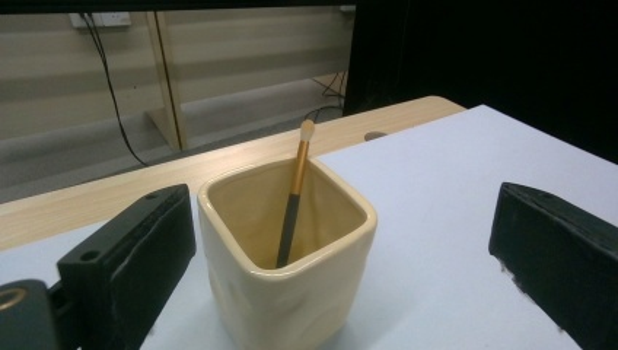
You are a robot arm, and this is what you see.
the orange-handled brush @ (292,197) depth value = 206 mm
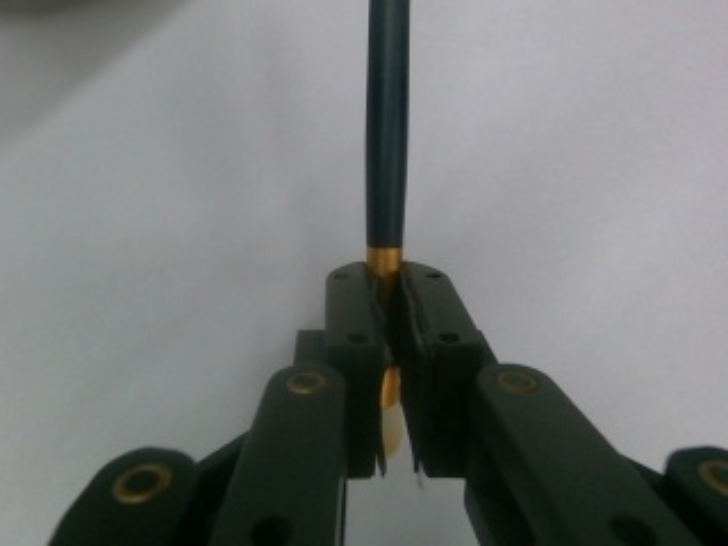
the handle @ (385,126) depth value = 79 mm
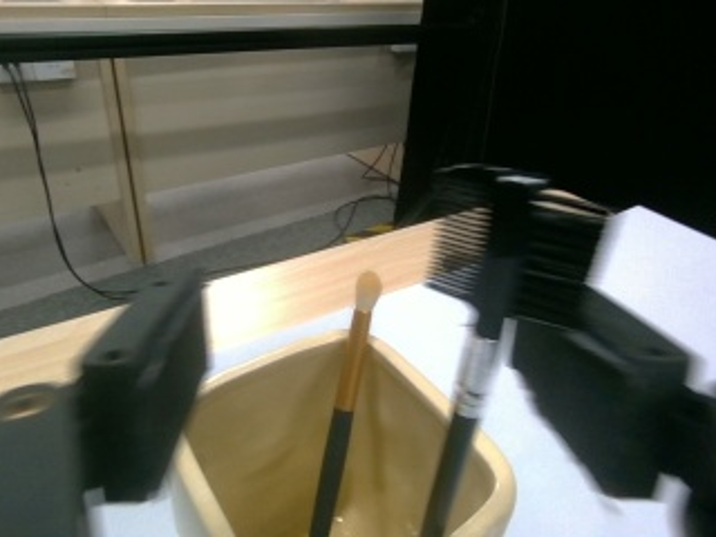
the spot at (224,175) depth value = 1495 mm
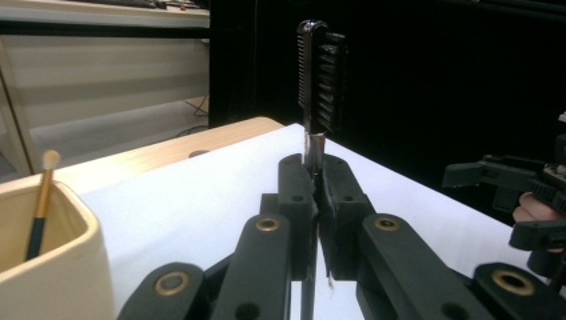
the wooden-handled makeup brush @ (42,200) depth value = 208 mm
